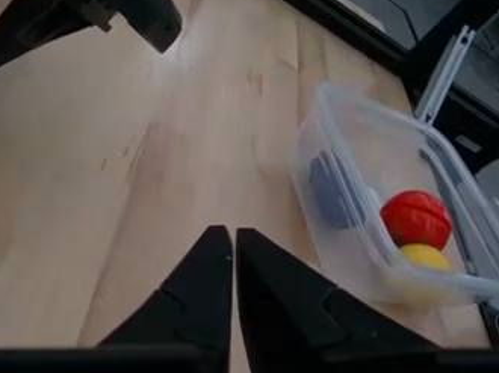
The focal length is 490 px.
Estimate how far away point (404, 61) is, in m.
0.72
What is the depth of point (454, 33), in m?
0.67
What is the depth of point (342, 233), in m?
0.33
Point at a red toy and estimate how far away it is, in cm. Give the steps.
Position in the image: (416, 218)
Opposite edges: (413, 244), (419, 192)
Size in the image = √((419 − 413)² + (244 − 192)²) = 52 px
True size ≈ 4.3 cm
Depth = focal length × true size / size in the image = 490 × 4.3 / 52 = 40.5 cm
